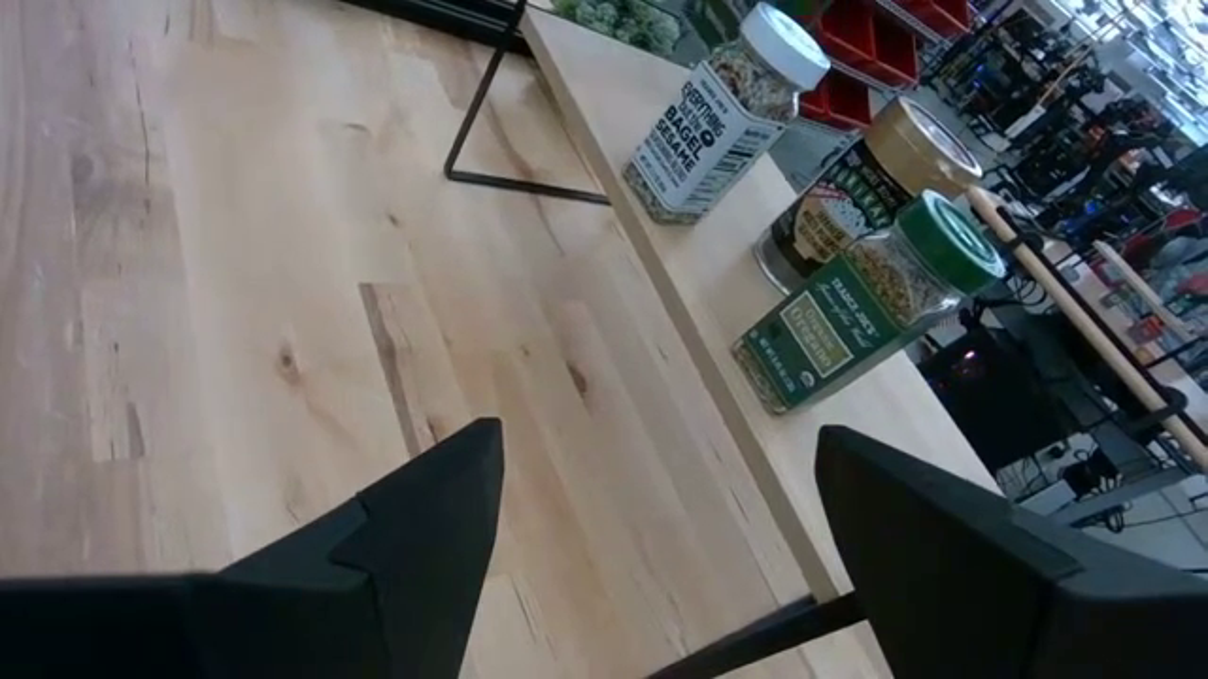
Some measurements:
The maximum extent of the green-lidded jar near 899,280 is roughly 109 mm.
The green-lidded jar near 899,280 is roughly 45 mm across.
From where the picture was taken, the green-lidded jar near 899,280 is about 235 mm away.
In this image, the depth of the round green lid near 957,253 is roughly 222 mm.
